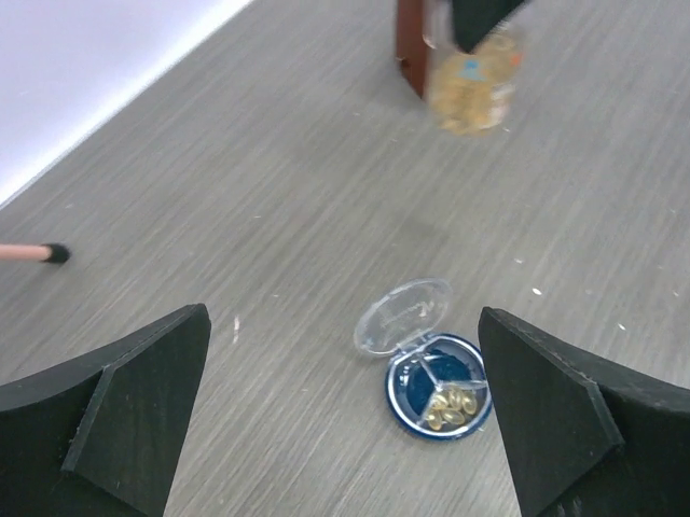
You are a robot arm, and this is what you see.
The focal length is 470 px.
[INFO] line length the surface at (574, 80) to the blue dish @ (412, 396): 36.0 cm
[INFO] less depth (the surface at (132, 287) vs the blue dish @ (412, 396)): the blue dish @ (412, 396)
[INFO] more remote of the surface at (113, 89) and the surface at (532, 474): the surface at (113, 89)
